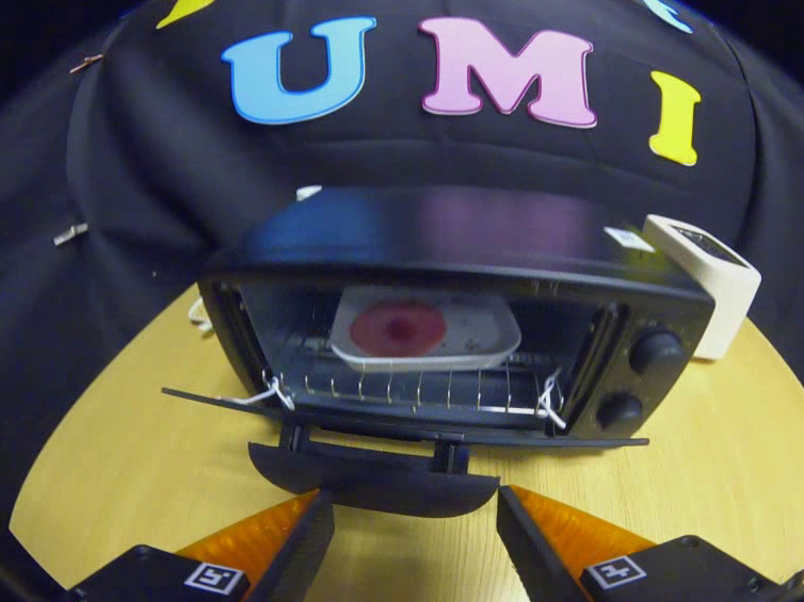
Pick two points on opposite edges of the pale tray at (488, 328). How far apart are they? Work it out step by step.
Real size ≈ 15.7 cm
Edge pixels: (330, 330), (519, 330)
Apparent size = 519 − 330 = 189 px
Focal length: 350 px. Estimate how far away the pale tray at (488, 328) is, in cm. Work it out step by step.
Depth = focal length × real size ÷ apparent size = 350 × 15.7 ÷ 189 = 29.1 cm
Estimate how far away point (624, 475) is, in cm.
25.0
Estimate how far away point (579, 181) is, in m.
0.63
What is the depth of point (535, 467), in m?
0.27
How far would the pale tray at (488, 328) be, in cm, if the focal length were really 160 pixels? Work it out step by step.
Depth = focal length × real size ÷ apparent size = 160 × 15.7 ÷ 189 = 13.3 cm
